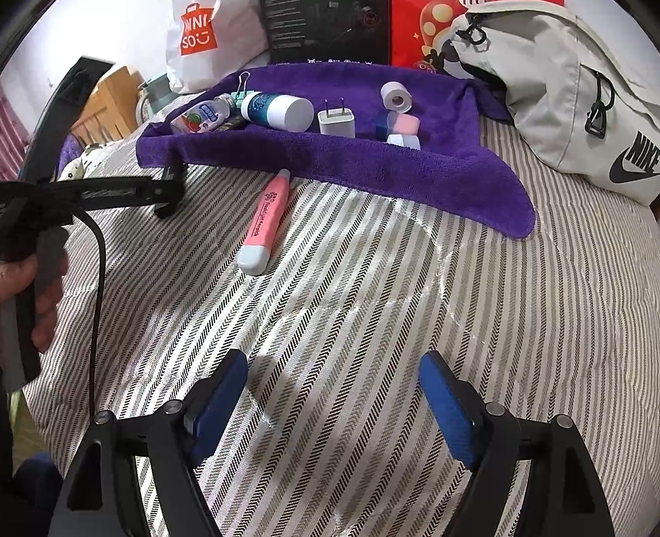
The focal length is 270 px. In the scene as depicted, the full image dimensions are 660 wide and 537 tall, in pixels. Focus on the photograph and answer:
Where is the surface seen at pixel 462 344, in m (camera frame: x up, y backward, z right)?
(-0.036, -0.114, 0.064)

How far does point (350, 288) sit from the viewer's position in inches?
5.41

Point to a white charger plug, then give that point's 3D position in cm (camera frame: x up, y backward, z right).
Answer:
(336, 122), at (10.9, -17.8, 0.5)

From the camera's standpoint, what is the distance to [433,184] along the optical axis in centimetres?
14.6

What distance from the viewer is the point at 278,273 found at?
0.479 feet

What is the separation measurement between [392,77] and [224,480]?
38.6 centimetres

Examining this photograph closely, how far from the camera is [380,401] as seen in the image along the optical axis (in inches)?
4.12

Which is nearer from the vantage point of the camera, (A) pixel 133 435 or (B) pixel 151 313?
(A) pixel 133 435

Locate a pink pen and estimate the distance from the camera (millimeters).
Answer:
(265, 222), 155 millimeters

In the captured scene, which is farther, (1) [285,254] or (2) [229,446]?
(1) [285,254]

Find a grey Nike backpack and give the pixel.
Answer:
[579, 96]

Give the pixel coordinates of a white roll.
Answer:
(396, 96)

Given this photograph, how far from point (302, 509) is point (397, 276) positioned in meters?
0.125

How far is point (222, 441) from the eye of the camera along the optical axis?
0.322 feet

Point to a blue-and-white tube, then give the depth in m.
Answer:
[280, 109], 0.197 m

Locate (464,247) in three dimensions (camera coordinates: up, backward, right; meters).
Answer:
(0.013, -0.144, 0.080)

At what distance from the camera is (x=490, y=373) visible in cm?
10.4

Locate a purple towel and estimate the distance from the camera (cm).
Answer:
(371,170), 15.7 cm

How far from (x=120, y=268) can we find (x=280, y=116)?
18.3 centimetres

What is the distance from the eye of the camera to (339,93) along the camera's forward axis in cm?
27.0

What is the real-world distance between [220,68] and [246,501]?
545 mm

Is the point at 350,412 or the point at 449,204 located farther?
the point at 449,204

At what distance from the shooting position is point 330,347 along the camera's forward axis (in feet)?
0.398
